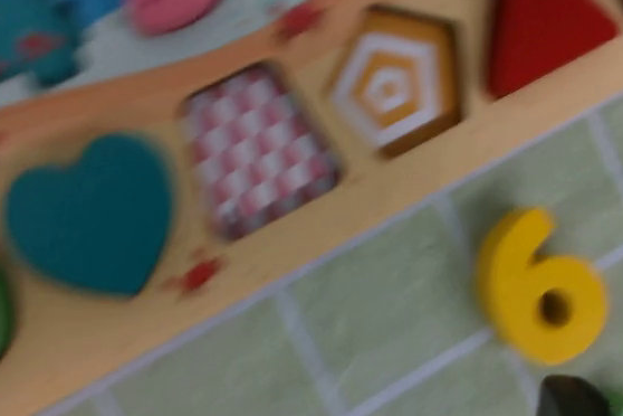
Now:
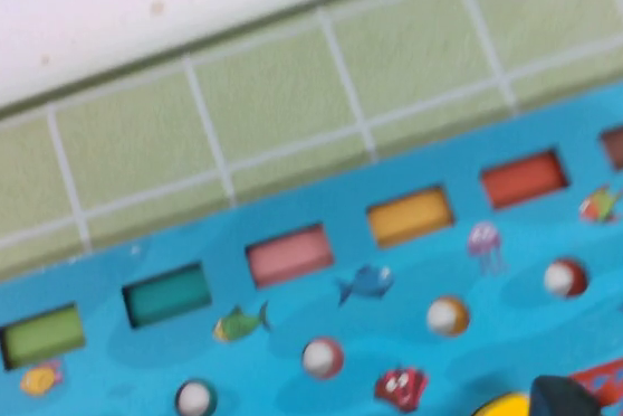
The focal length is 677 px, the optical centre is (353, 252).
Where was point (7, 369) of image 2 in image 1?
out of view
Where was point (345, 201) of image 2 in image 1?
out of view
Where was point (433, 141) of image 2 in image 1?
out of view
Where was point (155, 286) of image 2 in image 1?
out of view
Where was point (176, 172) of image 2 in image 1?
out of view
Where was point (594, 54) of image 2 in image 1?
out of view
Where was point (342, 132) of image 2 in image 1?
out of view
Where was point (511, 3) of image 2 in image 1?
out of view
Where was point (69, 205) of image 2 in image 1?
out of view
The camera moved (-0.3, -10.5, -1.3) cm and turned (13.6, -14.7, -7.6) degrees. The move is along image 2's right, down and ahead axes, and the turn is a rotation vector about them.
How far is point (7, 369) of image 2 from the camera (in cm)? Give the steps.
Match in image 1: out of view, so can't triangulate
Depth by eye ~ 23.0 cm
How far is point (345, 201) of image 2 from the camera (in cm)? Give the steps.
Match in image 1: out of view, so can't triangulate
Depth by eye ~ 23.4 cm
